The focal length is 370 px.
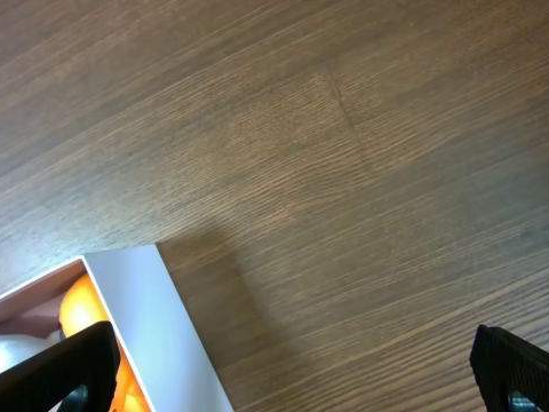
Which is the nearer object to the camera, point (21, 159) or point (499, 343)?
point (499, 343)

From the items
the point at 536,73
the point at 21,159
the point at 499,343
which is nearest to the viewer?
the point at 499,343

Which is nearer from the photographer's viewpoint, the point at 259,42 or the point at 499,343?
the point at 499,343

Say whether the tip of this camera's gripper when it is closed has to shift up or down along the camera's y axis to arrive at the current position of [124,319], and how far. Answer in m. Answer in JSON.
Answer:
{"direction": "down", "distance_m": 0.036}

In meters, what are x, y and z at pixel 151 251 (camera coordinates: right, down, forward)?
(-0.100, 0.037, 0.313)

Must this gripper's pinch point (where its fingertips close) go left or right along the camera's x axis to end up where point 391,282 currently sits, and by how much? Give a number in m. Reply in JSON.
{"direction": "right", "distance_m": 0.086}

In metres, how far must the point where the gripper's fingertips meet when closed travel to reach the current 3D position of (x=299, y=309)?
0.213

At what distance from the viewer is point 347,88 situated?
0.991ft

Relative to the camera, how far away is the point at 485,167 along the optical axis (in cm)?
28.0

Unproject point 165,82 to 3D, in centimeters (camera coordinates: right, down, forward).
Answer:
(-9.4, -10.7, 33.0)

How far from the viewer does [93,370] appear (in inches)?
3.40

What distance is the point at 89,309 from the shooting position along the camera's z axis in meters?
0.264

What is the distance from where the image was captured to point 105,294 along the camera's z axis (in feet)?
0.761

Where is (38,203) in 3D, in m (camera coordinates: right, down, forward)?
(-0.209, -0.003, 0.346)

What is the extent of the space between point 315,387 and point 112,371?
238 millimetres

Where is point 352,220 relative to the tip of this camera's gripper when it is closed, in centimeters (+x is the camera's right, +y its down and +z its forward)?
(5.6, -2.3, 20.2)

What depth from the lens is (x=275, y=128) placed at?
31.1 cm

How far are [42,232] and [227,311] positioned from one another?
7.10 inches

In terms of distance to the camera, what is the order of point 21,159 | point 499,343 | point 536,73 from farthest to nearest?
point 21,159, point 536,73, point 499,343

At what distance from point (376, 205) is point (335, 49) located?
134mm

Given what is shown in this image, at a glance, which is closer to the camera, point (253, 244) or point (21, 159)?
point (253, 244)

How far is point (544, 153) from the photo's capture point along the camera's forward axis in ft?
0.894

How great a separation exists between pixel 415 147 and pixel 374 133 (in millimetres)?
35

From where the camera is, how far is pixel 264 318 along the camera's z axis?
1.004 ft

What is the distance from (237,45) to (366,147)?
0.141m

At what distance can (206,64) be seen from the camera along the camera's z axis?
1.064ft

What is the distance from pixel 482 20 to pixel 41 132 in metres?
0.391
